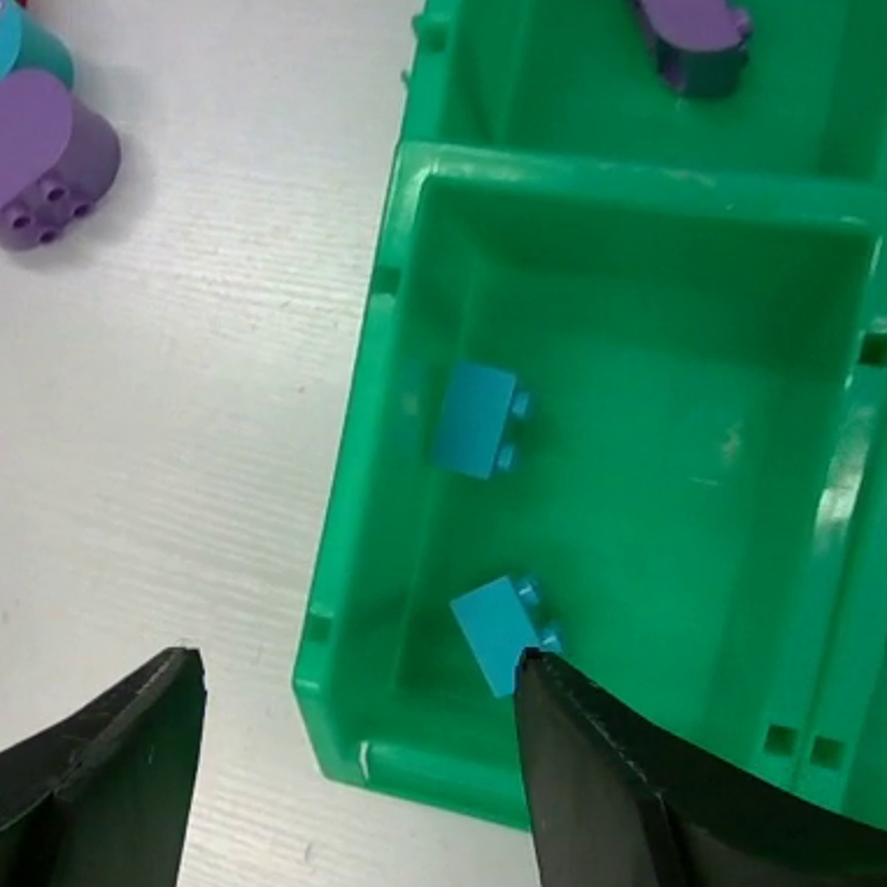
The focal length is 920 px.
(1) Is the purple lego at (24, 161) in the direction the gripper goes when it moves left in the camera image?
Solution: yes
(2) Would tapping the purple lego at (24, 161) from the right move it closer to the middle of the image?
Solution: no
